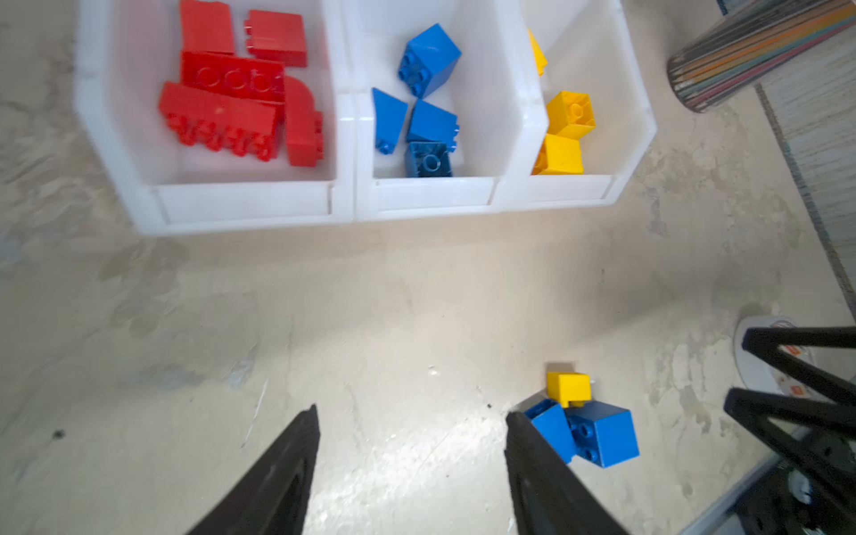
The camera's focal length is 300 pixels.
If a tag for the gripper must sit beside it facing the yellow brick at (569, 387), should it go on the gripper's left or right side?
right
Viewed upside down, would the blue lego at (432, 54) look lower in the photo than the yellow brick at (569, 387)?
yes
Putting the yellow brick at (569, 387) into the spot the blue lego at (432, 54) currently occupies means moving it which way in the image, left or right?
left
Does a band rising from the image's bottom edge touch the blue brick at (390, 110) before it touches the yellow brick at (569, 387)?
no
